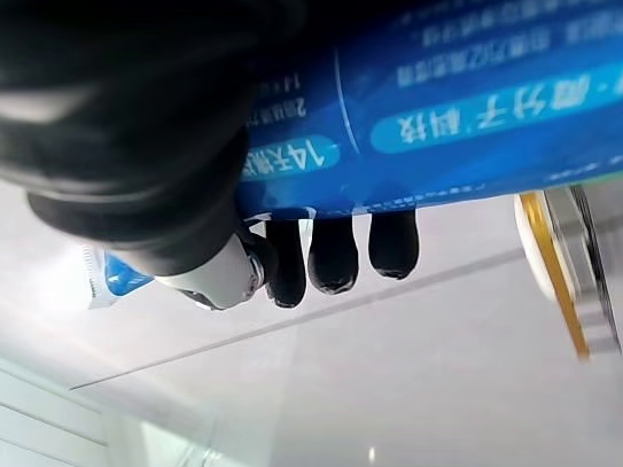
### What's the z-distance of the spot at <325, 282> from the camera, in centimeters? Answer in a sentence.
The camera sees the spot at <325, 282> at a depth of 12.1 centimeters.

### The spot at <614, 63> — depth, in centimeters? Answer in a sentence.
The spot at <614, 63> appears at a camera distance of 7.2 centimeters.

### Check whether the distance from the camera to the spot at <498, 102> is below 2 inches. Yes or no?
No.

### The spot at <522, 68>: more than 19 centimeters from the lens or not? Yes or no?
No.

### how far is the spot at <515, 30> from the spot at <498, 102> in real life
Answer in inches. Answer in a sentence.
Measured point to point, the spot at <498, 102> and the spot at <515, 30> are 0.5 inches apart.

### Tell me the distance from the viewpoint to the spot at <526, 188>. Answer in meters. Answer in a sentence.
Seen from the camera, the spot at <526, 188> lies at a depth of 0.089 meters.

